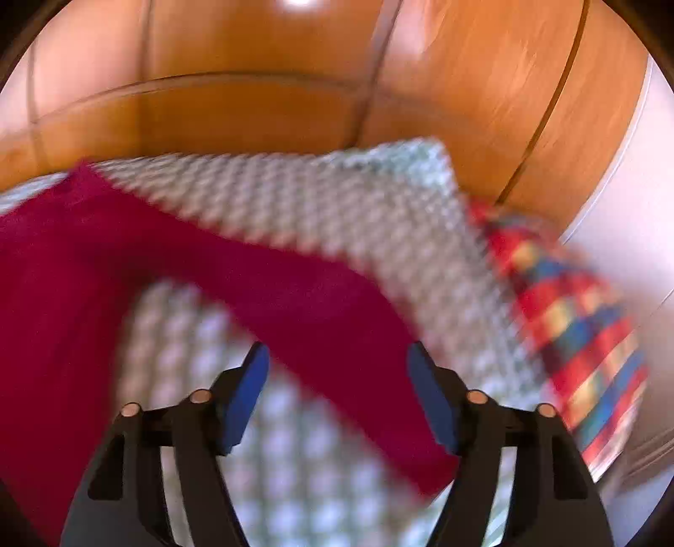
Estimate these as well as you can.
the surface at (448,309) observed depth:
0.251 m
spatial distance the surface at (516,260) to the surface at (378,407):
0.267 m
sensor-to-surface at (283,236) distance:
0.270 m
front-most of the surface at (464,216), the surface at (516,260):
the surface at (516,260)
the surface at (378,407) or the surface at (448,229) farther away:
the surface at (448,229)
range to the surface at (309,485):
0.131 m
the surface at (283,236) to the surface at (309,485) dist:
0.233 m
